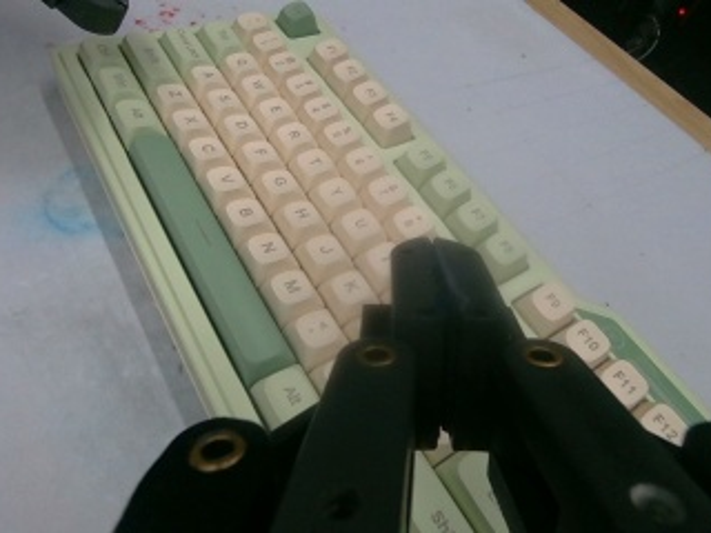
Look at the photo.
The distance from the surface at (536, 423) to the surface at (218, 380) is 119 mm.
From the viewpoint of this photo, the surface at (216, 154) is 205 mm away.
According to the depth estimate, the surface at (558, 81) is 361 mm from the camera.
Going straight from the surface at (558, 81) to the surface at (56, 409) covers 374 mm.
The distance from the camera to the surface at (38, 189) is 215 mm.
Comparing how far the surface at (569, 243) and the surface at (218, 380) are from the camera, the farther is the surface at (569, 243).
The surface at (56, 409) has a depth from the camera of 165 mm.
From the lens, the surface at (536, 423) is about 61 mm away.
